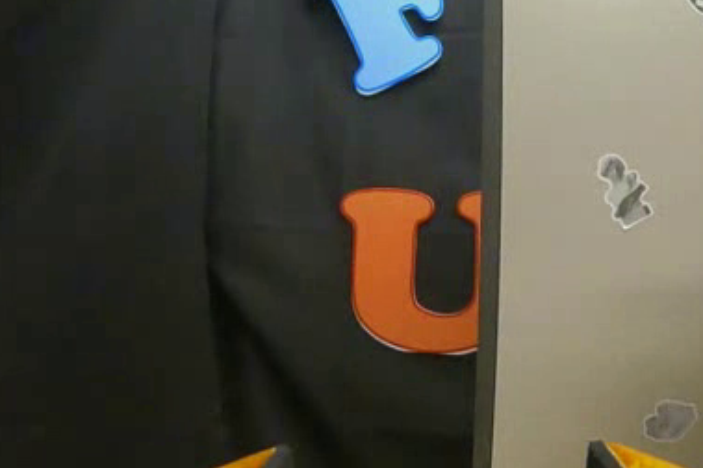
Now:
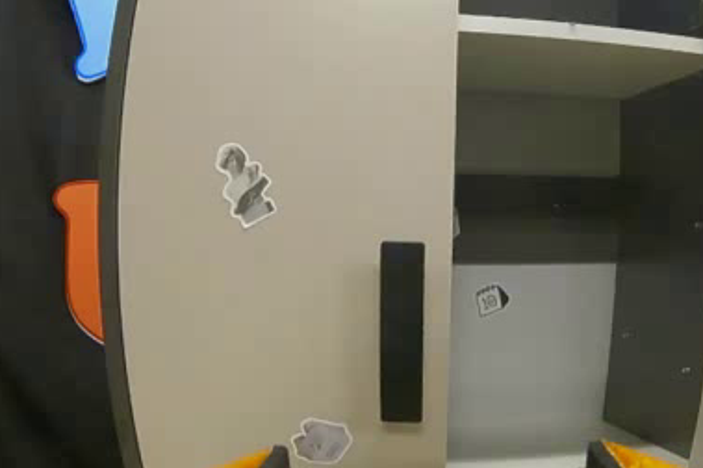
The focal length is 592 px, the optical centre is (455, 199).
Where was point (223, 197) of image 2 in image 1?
[604, 202]
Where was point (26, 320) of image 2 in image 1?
[307, 321]
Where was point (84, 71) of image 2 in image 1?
[364, 85]
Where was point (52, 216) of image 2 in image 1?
[340, 223]
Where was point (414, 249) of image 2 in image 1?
out of view
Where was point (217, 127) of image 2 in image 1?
[595, 139]
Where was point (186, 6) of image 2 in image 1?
[553, 28]
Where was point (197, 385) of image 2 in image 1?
[568, 374]
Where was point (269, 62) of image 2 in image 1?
[640, 80]
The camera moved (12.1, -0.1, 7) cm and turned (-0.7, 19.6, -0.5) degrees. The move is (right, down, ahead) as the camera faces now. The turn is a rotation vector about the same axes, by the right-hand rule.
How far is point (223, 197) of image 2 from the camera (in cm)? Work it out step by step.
Same point in image 1: (604, 202)
Lens distortion: too large to triangulate
Estimated depth: about 39.0 cm
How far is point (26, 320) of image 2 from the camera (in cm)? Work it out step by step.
Same point in image 1: (307, 321)
Lens distortion: too large to triangulate
Estimated depth: about 72.8 cm
